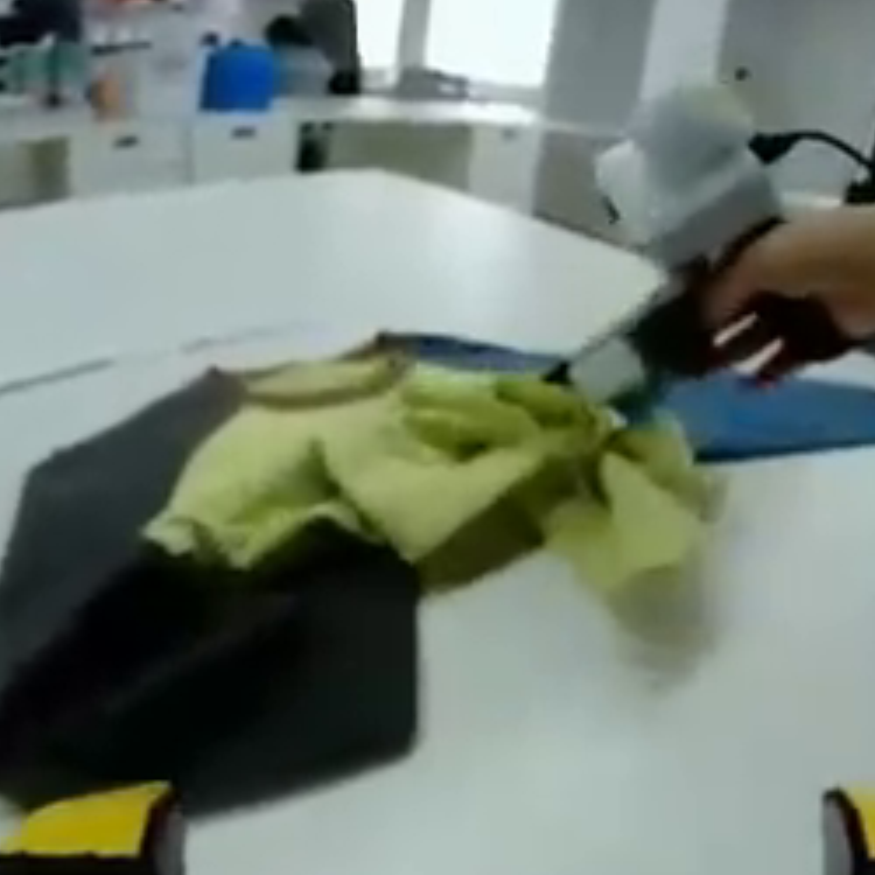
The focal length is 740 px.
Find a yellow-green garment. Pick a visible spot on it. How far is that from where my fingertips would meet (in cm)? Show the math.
Where the fingertips would meet: at (486, 775), depth: about 12.4 cm
Yellow-green garment: at (456, 467), depth: about 31.9 cm
Ahead = object depth - fingertip depth = 31.9 - 12.4 = 19.5 cm
Right of the fingertips: about -1.7 cm
Down from the fingertips: about -6.0 cm
Straight-line distance = sqrt(ahead^2 + right^2 + down^2) = sqrt(19.5^2 + (-1.7)^2 + (-6.0)^2) = 20.5 cm
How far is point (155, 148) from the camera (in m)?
1.95
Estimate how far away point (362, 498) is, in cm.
28.9
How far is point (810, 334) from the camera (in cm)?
31.7
